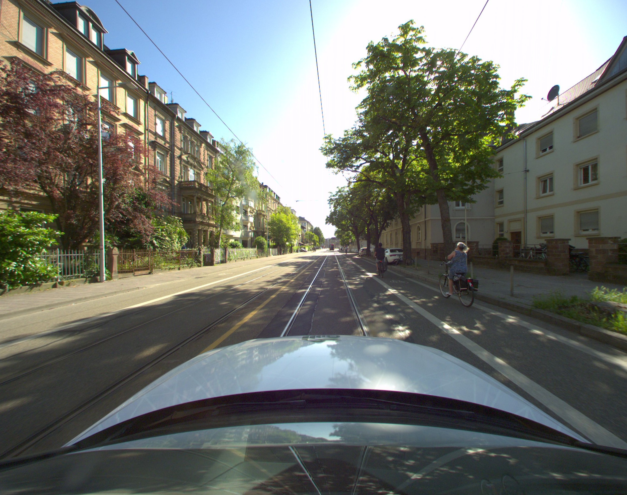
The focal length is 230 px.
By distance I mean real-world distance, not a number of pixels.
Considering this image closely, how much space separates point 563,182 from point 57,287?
2787 cm

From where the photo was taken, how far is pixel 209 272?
1523 centimetres

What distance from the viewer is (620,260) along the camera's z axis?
27.4ft

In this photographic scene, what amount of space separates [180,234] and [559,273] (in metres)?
23.4

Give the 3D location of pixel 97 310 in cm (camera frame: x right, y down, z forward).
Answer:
(-589, 170, 628)

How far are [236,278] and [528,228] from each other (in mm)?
22169

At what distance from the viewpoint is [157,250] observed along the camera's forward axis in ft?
53.8

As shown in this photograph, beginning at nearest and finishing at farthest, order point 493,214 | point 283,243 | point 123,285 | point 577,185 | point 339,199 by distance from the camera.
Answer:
point 123,285, point 577,185, point 493,214, point 339,199, point 283,243

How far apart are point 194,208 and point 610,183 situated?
3436cm

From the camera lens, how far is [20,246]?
7734mm

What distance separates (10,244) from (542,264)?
20.2 meters

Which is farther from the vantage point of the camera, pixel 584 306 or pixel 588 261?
pixel 588 261

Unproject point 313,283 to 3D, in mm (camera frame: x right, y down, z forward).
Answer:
(-209, 1606, 10276)

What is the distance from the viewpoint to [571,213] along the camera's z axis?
15318 mm

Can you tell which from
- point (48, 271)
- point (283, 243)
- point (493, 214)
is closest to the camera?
point (48, 271)

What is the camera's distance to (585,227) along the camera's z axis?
14.7 meters

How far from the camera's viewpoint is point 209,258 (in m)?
20.7

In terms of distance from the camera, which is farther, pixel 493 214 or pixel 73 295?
pixel 493 214

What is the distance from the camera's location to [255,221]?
51134mm

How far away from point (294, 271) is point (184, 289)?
23.3 feet

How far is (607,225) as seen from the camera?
1329 centimetres

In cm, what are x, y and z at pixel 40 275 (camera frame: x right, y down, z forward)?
(-983, 105, 832)

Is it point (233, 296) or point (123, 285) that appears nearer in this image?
point (233, 296)
